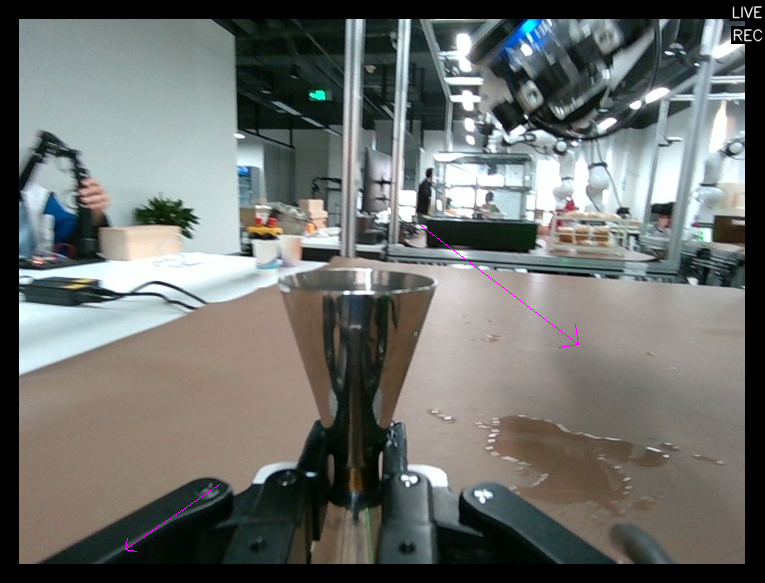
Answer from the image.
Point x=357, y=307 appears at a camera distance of 10.5cm.
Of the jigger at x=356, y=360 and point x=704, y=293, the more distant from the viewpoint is point x=704, y=293.
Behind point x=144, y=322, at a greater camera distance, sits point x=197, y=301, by 13.3cm.
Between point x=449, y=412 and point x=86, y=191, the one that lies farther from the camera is point x=86, y=191.
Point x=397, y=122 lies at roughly 187.1cm from the camera.
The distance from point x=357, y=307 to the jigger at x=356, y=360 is 1.4cm.
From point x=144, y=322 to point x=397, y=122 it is 150.6cm.
